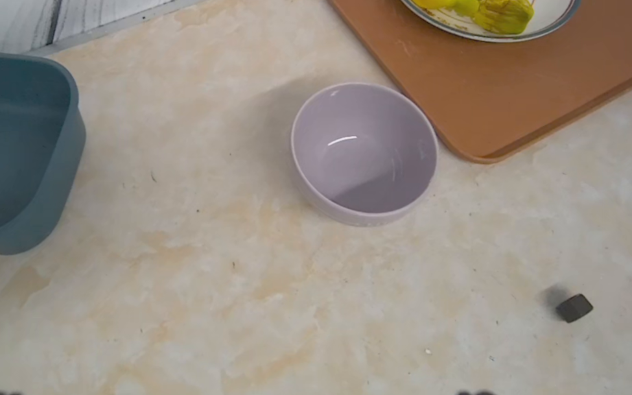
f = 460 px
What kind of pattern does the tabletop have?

The tabletop has a mottled, marble-like pattern in cream and tan.

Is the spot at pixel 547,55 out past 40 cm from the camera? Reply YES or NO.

YES

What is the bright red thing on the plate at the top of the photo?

The thing on the plate is yellow, not red, and I can't tell exactly what it is.

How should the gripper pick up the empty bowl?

Grip the rim gently and lift it level.

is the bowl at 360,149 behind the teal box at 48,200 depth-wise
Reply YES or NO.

YES

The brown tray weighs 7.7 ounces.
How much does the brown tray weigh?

The brown tray weighs 7.7 ounces.

